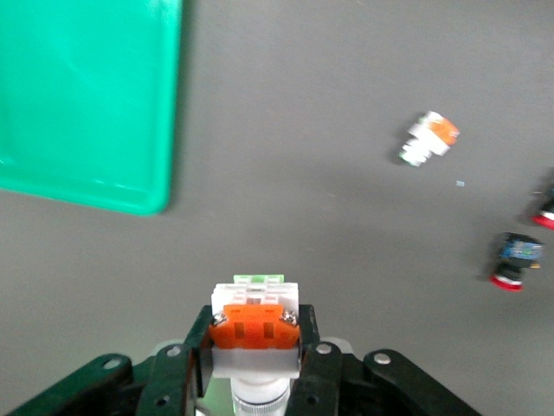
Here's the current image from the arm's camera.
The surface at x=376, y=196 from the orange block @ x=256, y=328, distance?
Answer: 349 millimetres
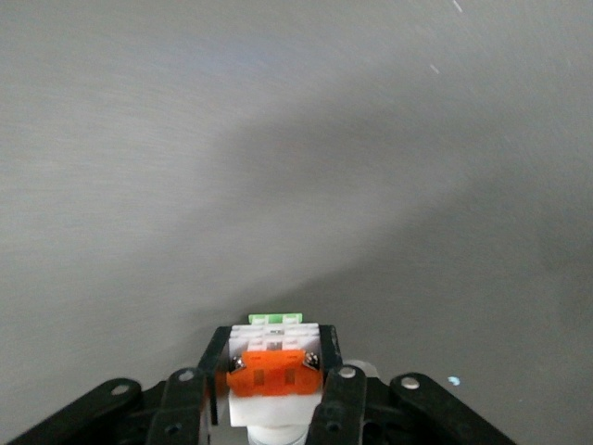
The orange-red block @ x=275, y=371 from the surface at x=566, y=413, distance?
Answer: 175 millimetres
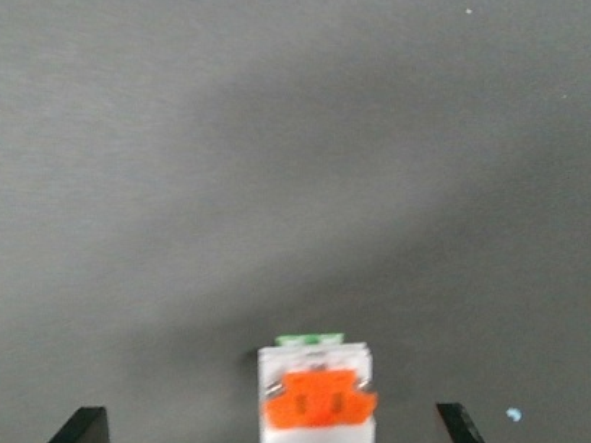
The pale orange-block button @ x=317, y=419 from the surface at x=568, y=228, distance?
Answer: 115 millimetres
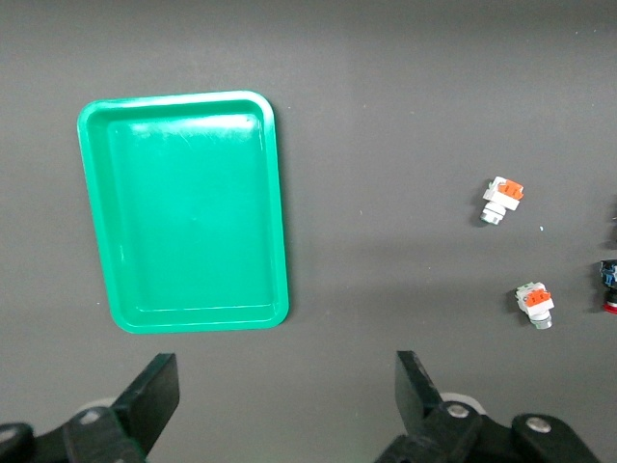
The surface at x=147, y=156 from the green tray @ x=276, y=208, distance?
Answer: 199 millimetres
